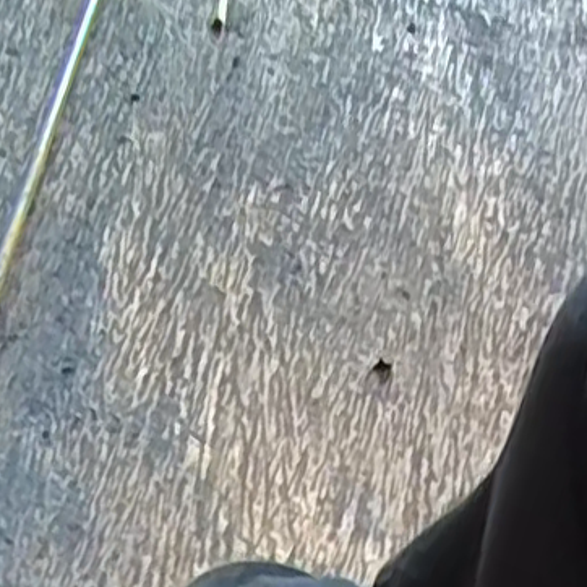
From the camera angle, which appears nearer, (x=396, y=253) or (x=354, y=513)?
(x=354, y=513)

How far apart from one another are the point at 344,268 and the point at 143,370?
18.6cm

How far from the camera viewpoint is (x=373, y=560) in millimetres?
684

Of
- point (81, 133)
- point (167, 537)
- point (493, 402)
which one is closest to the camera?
point (167, 537)

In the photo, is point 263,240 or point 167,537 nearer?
point 167,537

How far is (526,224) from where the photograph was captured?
84.0 centimetres

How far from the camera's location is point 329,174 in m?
0.863

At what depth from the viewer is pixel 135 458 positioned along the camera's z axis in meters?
0.712

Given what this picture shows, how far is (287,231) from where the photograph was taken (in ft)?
2.717

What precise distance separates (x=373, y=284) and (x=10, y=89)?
385 mm

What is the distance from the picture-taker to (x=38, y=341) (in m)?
0.759

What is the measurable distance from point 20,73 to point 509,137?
45.4 cm

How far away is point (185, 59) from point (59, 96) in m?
0.131

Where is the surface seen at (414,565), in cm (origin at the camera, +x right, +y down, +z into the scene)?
(5.4, 12.2, 43.9)

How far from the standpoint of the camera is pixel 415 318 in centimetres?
79.1

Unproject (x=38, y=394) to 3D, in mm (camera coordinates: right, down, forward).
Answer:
(-193, 76, 734)

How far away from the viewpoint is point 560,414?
0.295 metres

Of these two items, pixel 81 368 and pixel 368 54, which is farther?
pixel 368 54

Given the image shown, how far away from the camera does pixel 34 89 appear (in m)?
0.905

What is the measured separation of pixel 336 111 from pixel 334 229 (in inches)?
5.28

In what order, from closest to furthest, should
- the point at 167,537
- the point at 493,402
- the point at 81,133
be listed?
the point at 167,537 → the point at 493,402 → the point at 81,133

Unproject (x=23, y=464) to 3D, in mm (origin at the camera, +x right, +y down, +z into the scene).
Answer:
(-196, 124, 704)

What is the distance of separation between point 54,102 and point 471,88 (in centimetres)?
38.2
